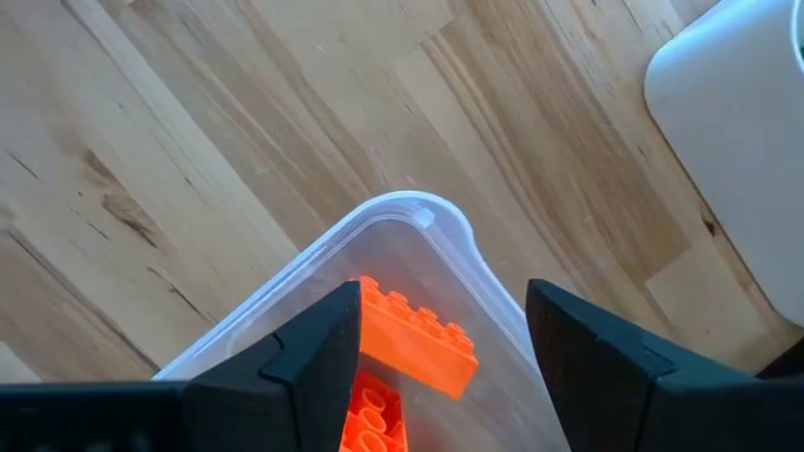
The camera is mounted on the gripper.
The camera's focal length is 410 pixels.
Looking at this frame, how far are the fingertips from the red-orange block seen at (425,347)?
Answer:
The fingertips are 7 centimetres from the red-orange block seen at (425,347).
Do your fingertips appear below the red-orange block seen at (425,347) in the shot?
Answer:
No.
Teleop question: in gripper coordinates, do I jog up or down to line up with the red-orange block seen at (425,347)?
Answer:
In the end effector's frame, pointing straight at the red-orange block seen at (425,347) requires the gripper to move down.
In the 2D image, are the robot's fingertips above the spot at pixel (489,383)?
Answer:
Yes.
